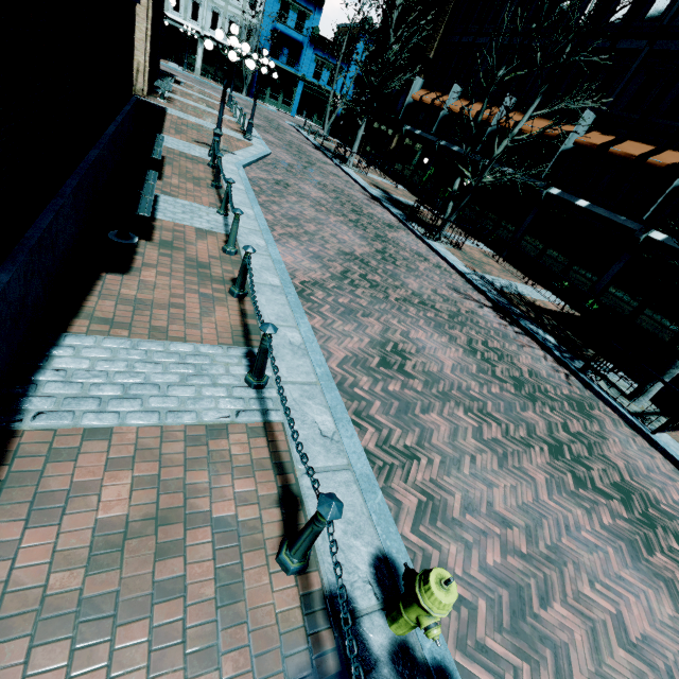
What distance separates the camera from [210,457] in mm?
3254

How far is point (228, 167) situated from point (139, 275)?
8219 mm

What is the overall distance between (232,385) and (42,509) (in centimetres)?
192

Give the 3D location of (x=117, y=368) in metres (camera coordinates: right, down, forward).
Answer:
(-2.36, 0.31, 3.61)

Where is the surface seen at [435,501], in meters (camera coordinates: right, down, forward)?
(1.13, 1.91, 4.00)

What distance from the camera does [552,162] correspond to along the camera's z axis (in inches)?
612

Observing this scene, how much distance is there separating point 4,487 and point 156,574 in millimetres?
1297

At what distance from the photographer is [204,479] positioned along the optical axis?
3.07m

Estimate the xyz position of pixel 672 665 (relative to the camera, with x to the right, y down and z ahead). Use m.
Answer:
(3.42, 3.35, 3.49)

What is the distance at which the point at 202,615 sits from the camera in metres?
2.34

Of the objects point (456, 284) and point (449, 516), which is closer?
point (449, 516)

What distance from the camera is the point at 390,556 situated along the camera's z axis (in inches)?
123

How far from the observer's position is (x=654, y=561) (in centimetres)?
457

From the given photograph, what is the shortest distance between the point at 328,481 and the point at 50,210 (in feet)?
14.5

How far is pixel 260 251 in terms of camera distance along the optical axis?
723 cm

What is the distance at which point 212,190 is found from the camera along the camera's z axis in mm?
9211

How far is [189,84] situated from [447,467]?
3315 centimetres

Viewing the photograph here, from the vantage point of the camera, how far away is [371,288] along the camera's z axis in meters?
8.35

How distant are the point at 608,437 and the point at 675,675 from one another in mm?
4247

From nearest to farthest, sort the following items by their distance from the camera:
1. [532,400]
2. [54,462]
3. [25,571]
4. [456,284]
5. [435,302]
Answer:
1. [25,571]
2. [54,462]
3. [532,400]
4. [435,302]
5. [456,284]

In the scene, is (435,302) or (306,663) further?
(435,302)

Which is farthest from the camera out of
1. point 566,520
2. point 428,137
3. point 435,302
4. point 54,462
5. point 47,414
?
point 428,137

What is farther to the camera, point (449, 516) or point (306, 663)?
point (449, 516)
